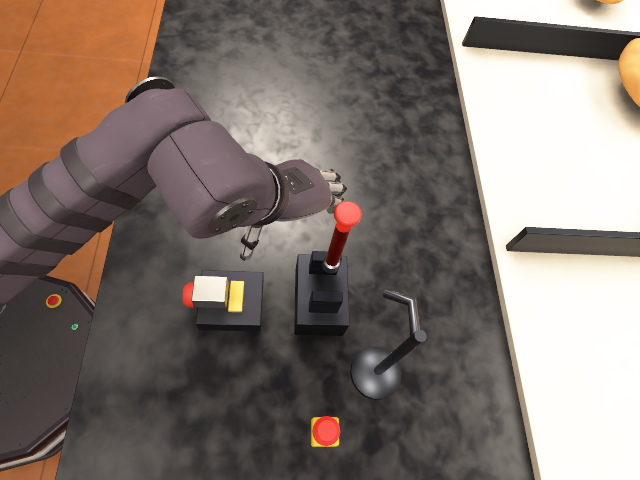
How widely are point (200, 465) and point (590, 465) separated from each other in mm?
639

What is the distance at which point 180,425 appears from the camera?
717 mm

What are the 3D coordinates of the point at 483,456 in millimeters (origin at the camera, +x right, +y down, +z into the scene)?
(274, 363, 746)

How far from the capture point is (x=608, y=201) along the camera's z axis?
3.268 feet

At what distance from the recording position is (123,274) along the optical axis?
0.819 meters

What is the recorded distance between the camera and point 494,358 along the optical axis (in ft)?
2.706

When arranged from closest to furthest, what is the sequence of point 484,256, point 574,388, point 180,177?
point 180,177 < point 574,388 < point 484,256

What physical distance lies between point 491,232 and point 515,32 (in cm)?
57.8

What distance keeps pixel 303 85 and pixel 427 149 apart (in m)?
0.337

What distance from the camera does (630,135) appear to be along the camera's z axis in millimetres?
1097

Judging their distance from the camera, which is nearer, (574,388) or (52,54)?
(574,388)

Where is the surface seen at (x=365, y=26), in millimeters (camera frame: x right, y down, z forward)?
(123, -577, 1202)

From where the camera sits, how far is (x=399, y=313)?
84.4 centimetres

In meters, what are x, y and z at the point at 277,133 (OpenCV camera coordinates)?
(-0.096, -0.241, 1.005)

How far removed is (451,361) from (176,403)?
1.594ft

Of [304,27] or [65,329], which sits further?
[65,329]

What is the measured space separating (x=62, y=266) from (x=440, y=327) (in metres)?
1.588

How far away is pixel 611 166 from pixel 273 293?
2.774 feet

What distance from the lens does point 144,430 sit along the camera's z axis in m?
0.708

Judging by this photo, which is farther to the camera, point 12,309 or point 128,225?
point 12,309

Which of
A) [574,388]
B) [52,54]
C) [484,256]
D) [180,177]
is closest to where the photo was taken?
[180,177]

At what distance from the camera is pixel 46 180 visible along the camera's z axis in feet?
1.165

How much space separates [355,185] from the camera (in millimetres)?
965
